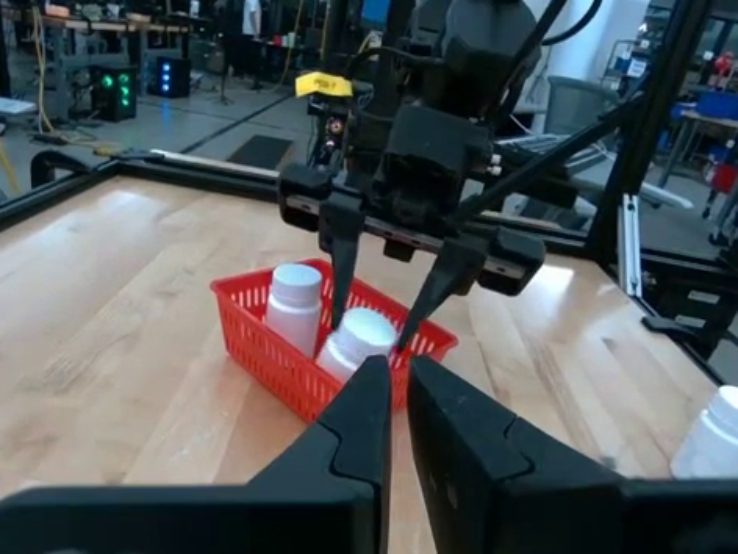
The distance between the lens and the spot at pixel (x=232, y=262) is 53 cm.
The distance between the lens and the spot at pixel (x=555, y=296) is 61 cm.
The distance between the lens and the spot at pixel (x=244, y=97) is 460 cm.
The distance between the lens and the spot at pixel (x=688, y=274) is 76 cm.
The distance between the lens and the spot at pixel (x=529, y=315) is 55 cm.
The distance between the lens and the spot at pixel (x=394, y=460) is 32 cm.
The spot at pixel (x=688, y=274) and the spot at pixel (x=394, y=460) sit about 64 cm from each other.
The camera sees the spot at pixel (x=397, y=431) at a depth of 34 cm.
